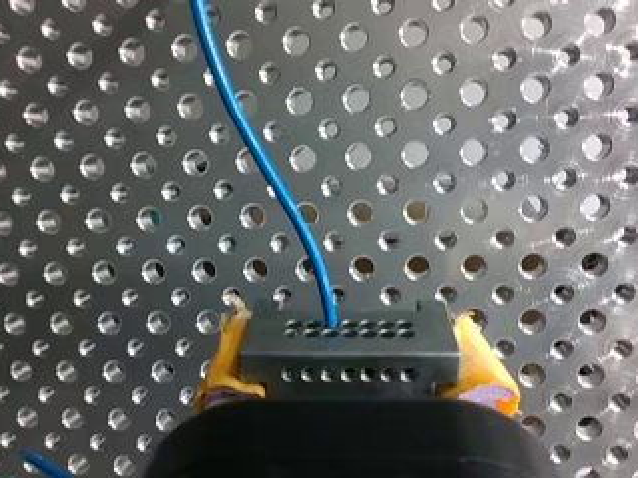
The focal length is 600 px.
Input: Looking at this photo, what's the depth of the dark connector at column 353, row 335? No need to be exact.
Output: 12 cm
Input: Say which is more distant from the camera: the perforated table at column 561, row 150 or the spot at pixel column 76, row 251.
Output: the spot at pixel column 76, row 251
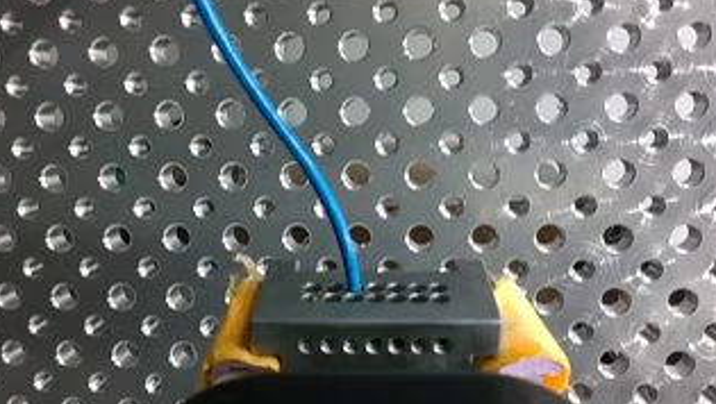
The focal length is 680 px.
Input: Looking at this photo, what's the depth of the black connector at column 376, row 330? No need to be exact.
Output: 11 cm
